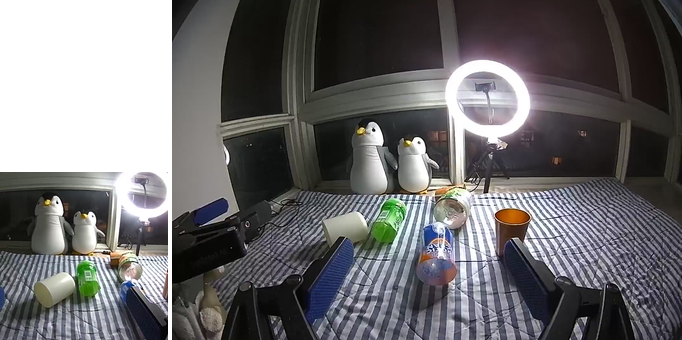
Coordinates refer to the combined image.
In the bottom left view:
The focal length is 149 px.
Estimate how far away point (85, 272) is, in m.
0.454
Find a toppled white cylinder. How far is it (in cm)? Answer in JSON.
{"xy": [54, 289], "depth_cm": 36.8}
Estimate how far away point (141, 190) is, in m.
0.661
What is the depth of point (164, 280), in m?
0.479
